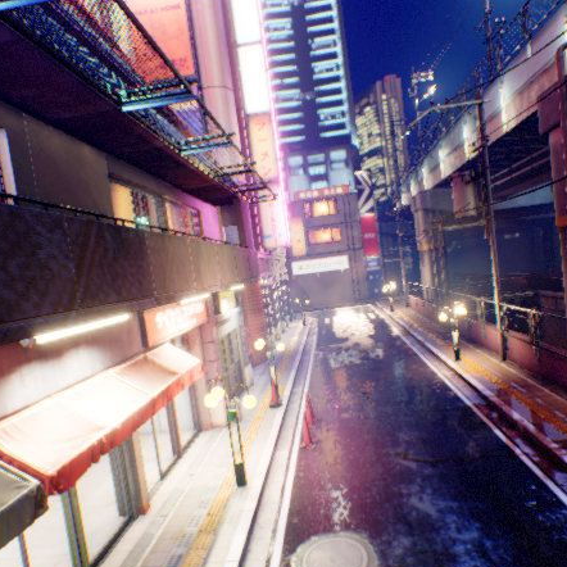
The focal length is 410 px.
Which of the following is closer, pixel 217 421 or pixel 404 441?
pixel 404 441

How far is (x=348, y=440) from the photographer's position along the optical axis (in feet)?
35.2

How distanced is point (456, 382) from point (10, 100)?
14158 mm

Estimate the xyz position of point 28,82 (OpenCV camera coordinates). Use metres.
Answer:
(-3.24, -2.55, 5.48)

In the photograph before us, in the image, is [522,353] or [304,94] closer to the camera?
[522,353]

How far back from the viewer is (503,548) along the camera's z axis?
611cm

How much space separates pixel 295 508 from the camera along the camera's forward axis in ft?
26.2

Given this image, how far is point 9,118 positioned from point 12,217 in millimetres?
2978

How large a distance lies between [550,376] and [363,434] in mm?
6252

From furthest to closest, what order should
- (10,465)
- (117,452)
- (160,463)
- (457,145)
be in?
(457,145) > (160,463) > (117,452) > (10,465)

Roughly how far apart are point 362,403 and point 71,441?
10041 mm

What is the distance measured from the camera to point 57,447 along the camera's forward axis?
4.90 meters

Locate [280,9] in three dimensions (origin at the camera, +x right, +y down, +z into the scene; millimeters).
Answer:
(-356, -46454, 71687)

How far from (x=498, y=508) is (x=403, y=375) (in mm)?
8927

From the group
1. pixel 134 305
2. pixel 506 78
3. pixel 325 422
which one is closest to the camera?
pixel 134 305

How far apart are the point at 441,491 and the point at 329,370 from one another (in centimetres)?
1051

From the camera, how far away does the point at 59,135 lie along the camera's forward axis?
23.0 ft

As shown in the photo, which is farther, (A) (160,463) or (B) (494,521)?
(A) (160,463)

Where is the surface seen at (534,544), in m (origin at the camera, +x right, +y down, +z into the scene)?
(3.91, 4.07, 6.09)

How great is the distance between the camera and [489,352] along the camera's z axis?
16663 mm

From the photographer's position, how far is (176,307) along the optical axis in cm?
1011

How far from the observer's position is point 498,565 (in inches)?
228

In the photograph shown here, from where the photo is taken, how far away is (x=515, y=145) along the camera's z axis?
2109 cm
